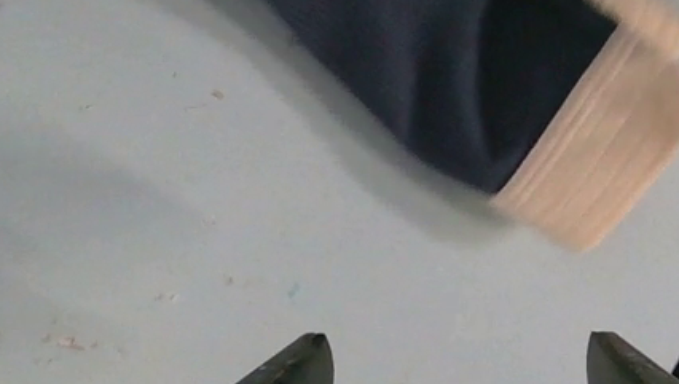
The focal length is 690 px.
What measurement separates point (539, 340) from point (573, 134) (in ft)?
0.258

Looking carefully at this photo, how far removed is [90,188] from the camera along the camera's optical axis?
187 millimetres

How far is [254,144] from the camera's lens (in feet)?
0.647

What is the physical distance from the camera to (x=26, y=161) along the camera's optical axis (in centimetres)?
18.2

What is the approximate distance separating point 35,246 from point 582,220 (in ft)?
0.480

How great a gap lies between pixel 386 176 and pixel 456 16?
0.050 metres

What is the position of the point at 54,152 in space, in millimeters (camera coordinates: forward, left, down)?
(184, 68, -9)

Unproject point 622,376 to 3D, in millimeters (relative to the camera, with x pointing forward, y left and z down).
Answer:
(106, -47, 31)

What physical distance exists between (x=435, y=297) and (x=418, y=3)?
8.8 centimetres

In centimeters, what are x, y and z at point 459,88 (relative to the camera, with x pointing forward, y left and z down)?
(19.0, -3.4, -2.8)

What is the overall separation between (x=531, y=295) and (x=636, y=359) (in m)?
0.110

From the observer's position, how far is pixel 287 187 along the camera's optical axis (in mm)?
200

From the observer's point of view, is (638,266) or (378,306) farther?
(638,266)

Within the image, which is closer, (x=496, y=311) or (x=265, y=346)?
(x=265, y=346)

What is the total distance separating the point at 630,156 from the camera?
188 millimetres

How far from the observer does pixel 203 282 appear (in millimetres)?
195

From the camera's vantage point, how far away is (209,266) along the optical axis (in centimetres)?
19.6

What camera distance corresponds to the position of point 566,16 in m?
0.193

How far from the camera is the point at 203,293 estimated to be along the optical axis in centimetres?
19.6

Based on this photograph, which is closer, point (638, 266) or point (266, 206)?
point (266, 206)

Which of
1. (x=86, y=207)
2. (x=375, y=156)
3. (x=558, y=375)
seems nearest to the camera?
(x=86, y=207)

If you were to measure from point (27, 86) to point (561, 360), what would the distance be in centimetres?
18.0

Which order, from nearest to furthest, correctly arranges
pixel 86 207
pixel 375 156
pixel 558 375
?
pixel 86 207
pixel 375 156
pixel 558 375
